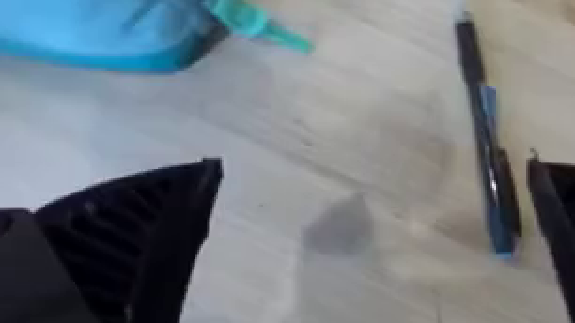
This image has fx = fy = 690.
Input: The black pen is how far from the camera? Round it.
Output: 37 centimeters
